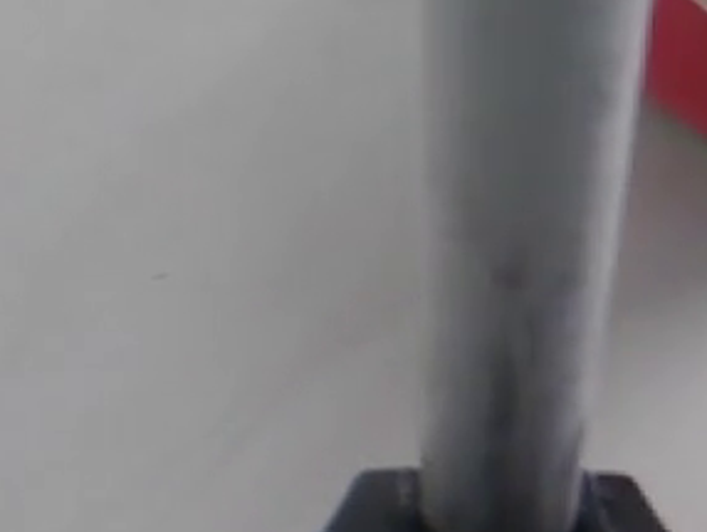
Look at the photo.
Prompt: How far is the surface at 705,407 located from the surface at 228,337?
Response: 14.9 centimetres.

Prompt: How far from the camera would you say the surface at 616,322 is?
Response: 37.0 centimetres.

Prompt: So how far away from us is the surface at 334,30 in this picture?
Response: 40.4 centimetres.

